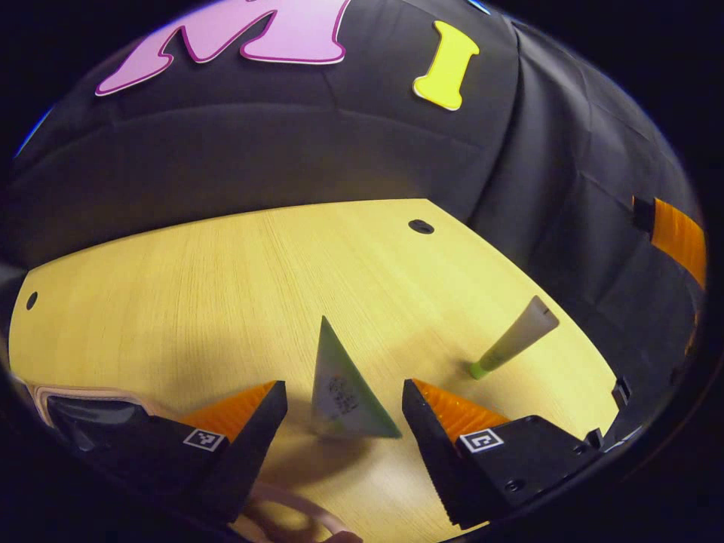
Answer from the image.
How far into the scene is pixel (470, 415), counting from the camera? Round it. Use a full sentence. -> Pixel (470, 415) has a depth from the camera of 4 inches.
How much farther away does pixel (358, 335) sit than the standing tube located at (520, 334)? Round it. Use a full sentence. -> Taking the standing tube located at (520, 334) as the reference, pixel (358, 335) is farther away by 3 inches.
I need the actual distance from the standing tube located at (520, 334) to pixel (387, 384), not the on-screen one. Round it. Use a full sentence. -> As the crow flies, the standing tube located at (520, 334) to pixel (387, 384) is 6 inches.
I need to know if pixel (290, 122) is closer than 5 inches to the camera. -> No.
